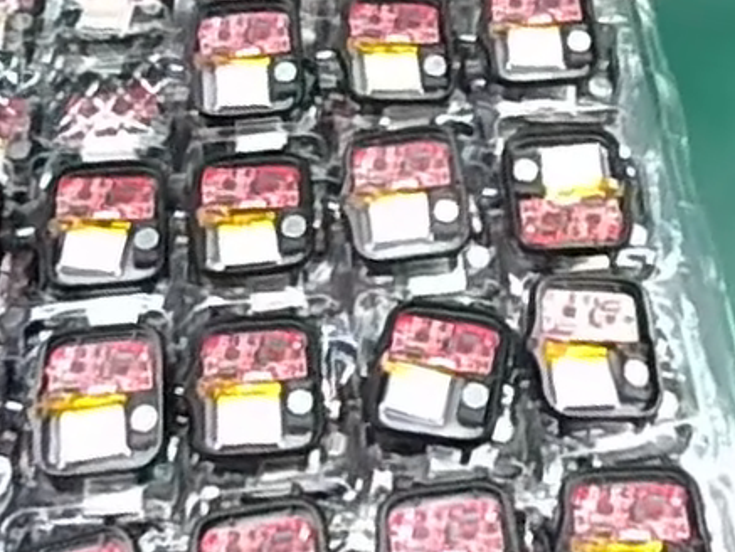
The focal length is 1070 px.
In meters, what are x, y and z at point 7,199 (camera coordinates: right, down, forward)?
(-0.115, -0.025, 0.345)

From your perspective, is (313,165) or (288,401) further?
(313,165)

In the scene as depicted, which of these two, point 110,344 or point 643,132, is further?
point 643,132

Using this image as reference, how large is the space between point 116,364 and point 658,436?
15.8cm

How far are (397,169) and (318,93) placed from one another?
0.144ft

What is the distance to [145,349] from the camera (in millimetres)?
319

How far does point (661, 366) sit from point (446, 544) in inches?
3.33

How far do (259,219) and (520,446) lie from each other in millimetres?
105

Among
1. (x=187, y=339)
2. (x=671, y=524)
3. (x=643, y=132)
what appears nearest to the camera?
(x=671, y=524)

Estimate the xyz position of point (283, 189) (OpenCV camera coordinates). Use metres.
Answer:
(-0.027, -0.028, 0.342)

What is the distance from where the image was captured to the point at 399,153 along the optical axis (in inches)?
13.34

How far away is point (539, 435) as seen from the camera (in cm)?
31.6

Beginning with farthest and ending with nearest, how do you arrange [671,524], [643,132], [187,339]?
[643,132], [187,339], [671,524]

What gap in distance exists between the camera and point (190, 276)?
0.33 metres

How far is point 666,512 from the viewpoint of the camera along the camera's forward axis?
294 mm

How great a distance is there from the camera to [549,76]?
35.1 cm

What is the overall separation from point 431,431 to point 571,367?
4.4 centimetres

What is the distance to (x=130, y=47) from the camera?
369 millimetres

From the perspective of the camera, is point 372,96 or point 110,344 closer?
point 110,344

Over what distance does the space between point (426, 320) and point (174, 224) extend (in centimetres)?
8.4

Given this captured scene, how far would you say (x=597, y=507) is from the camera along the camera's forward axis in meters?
0.29

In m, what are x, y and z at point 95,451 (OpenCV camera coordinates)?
(-0.077, 0.049, 0.312)

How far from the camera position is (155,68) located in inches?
14.39
